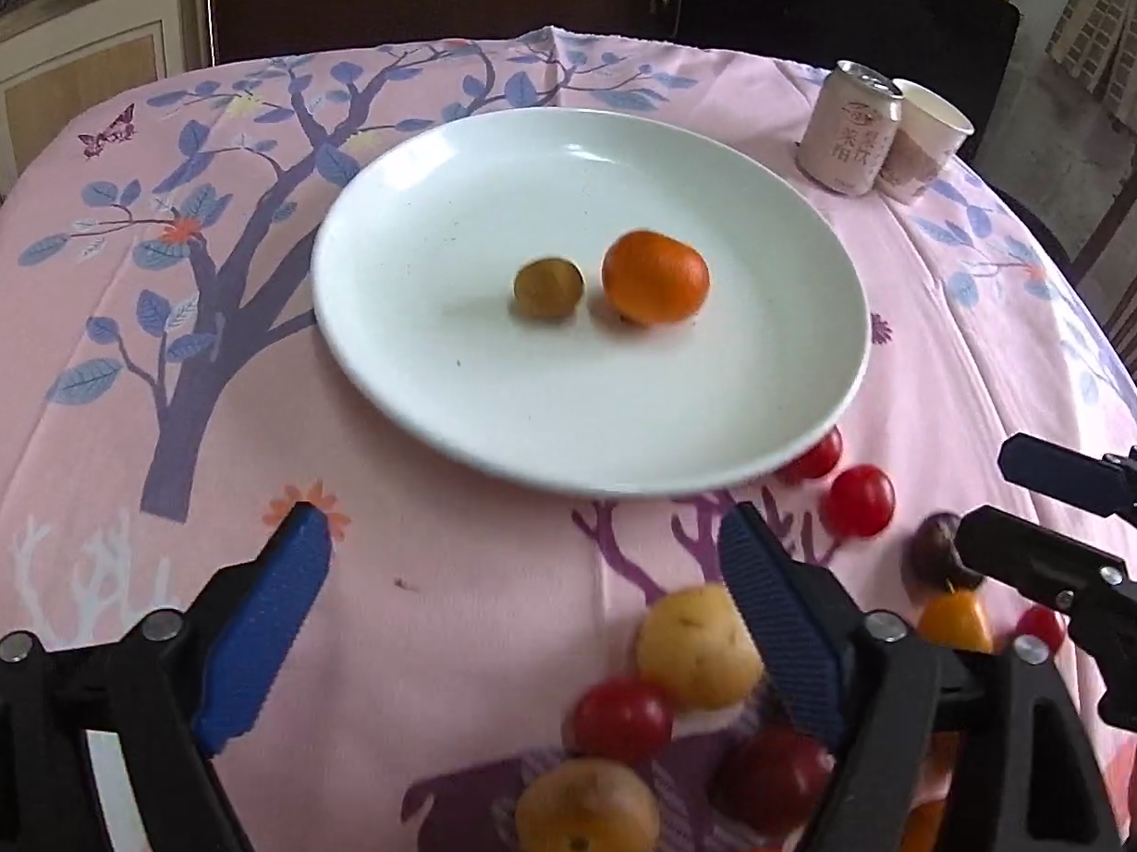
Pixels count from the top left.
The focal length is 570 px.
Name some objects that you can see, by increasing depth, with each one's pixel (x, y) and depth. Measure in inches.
- red cherry tomato: [774, 783], 4.6 in
- red cherry tomato: [628, 720], 5.3 in
- yellow potato: [695, 645], 5.7 in
- red cherry tomato: [861, 503], 7.4 in
- red cherry tomato: [820, 460], 7.9 in
- white plate: [416, 261], 10.5 in
- white paper cup: [932, 130], 12.2 in
- beverage can: [849, 138], 12.9 in

